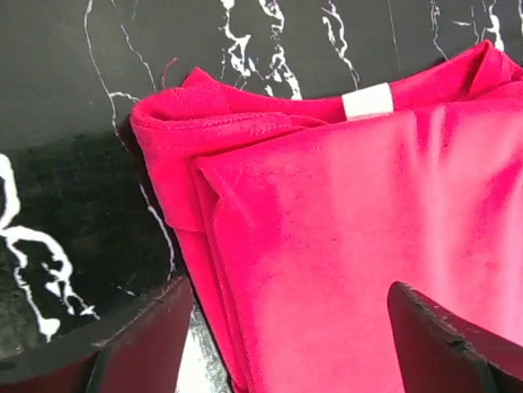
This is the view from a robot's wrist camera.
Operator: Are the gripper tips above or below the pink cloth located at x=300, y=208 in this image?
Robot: Below.
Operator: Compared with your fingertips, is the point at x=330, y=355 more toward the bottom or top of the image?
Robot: Bottom.
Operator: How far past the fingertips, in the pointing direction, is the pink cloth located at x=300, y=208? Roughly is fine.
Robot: 2in.
